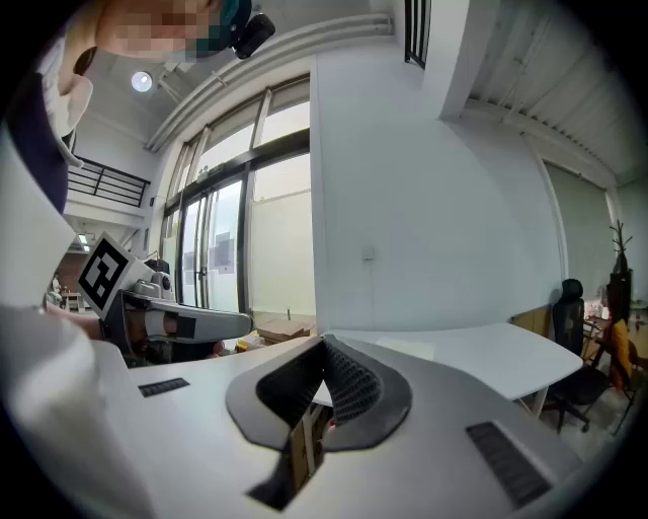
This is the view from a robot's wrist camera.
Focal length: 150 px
> How far back from the lens is the folder near (425, 352)? In cm, please. Return JSON.
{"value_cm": 45.3}
> checking depth order, pixel (269, 290) or pixel (363, 235) nearer the camera? Return JSON.
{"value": "pixel (363, 235)"}
> Find the depth of pixel (359, 313). In cm, please. Return JSON.
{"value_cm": 93.6}
> How do pixel (423, 300) and pixel (195, 220) compare, which is closer to the camera? Return JSON.
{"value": "pixel (423, 300)"}
> Please report the distance between the lens and pixel (255, 156). In cm, please. Return JSON.
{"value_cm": 153.8}
> Estimate, in the real 3D scene, the distance from pixel (359, 313) to the folder near (425, 352). In cm, please. Return JSON.
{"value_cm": 50.4}
